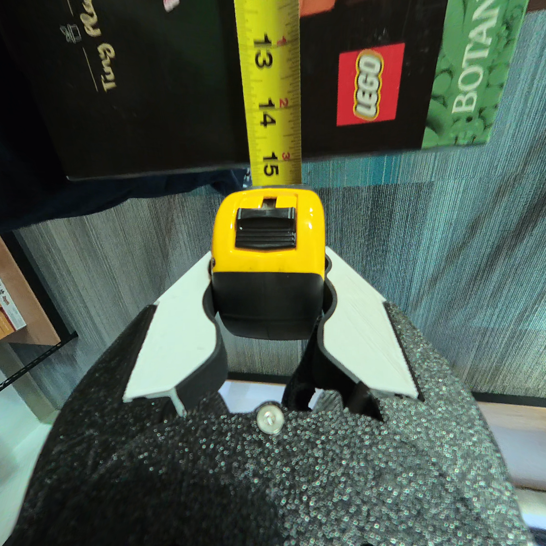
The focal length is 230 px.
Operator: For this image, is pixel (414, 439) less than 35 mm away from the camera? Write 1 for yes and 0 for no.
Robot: 0
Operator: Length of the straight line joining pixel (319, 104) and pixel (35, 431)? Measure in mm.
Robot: Roughly 2684 mm in a straight line.
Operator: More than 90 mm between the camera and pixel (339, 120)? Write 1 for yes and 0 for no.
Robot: 1
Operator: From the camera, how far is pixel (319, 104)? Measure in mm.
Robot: Pixel (319, 104) sits about 120 mm away.
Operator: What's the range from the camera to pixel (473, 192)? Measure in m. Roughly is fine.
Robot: About 0.74 m from the camera.
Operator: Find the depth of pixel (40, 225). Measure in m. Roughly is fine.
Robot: 1.10 m or so.
